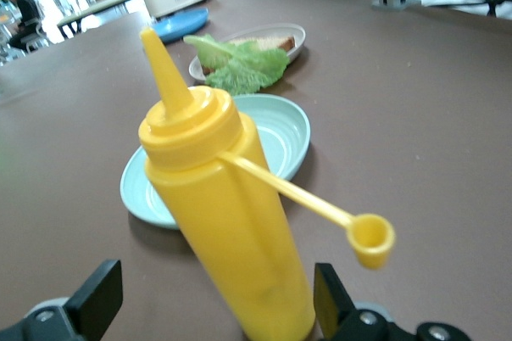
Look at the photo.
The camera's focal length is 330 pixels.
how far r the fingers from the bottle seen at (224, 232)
4.9 cm
